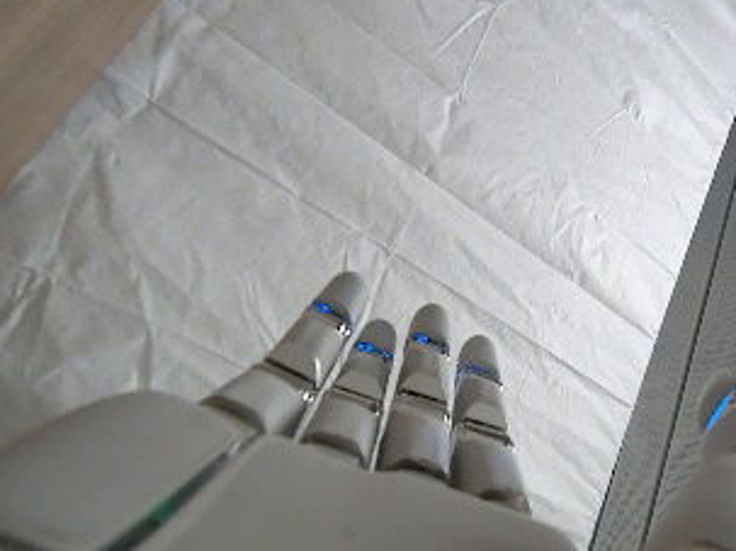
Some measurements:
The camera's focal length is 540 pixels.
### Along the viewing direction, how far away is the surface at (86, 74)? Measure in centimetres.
The camera sees the surface at (86, 74) at a depth of 61.4 cm.

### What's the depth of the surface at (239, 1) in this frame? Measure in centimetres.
The surface at (239, 1) appears at a camera distance of 71.0 cm.

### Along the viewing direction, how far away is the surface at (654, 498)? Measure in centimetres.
The distance between the lens and the surface at (654, 498) is 142.0 cm.

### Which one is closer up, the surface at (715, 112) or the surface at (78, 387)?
Of the surface at (715, 112) and the surface at (78, 387), the shallower in depth is the surface at (78, 387).

